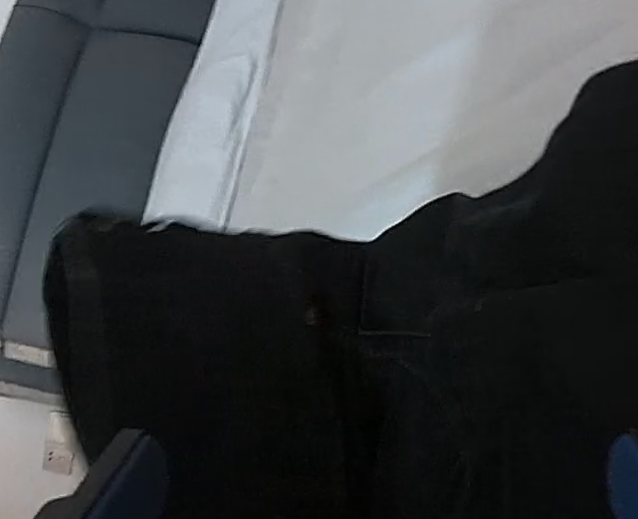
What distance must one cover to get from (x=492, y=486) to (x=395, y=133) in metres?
0.279

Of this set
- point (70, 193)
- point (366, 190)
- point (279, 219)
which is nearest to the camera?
point (366, 190)

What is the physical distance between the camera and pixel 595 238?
0.163 m

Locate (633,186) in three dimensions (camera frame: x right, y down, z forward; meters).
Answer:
(0.086, -0.020, 0.153)

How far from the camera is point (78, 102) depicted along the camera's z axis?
1.472 metres

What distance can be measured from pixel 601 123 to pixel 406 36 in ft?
0.939

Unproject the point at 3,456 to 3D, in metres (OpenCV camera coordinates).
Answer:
(-0.864, 0.524, 1.444)

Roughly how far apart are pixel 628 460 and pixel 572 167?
0.107 metres

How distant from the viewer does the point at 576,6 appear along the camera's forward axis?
233 millimetres

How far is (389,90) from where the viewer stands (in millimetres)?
434

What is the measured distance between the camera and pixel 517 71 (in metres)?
0.271

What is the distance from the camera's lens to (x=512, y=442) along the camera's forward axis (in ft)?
0.539

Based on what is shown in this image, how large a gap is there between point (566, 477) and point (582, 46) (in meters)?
0.173

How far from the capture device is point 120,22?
1524 millimetres

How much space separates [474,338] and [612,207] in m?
0.059

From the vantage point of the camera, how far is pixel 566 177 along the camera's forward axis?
178 mm

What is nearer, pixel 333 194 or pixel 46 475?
pixel 333 194

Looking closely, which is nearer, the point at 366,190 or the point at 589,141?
the point at 589,141

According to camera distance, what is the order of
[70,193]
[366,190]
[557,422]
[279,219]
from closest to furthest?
[557,422]
[366,190]
[279,219]
[70,193]

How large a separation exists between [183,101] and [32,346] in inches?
26.93

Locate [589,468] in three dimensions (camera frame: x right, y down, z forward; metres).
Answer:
(0.066, 0.052, 0.135)

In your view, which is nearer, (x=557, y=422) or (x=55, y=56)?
(x=557, y=422)

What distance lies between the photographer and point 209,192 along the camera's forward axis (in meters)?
1.166
